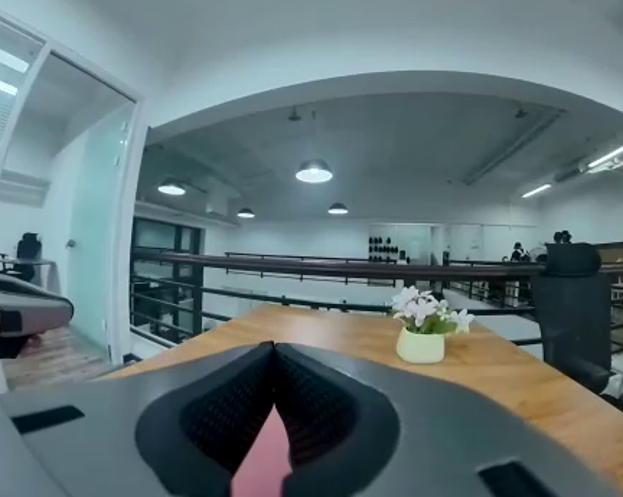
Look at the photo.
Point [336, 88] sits 1.27 m from the camera.
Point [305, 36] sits 1.24 m from the camera.
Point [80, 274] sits 1.39 m from the camera.
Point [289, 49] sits 1.26 m from the camera.
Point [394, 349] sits 0.62 m from the camera.
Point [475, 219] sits 4.94 m from the camera.
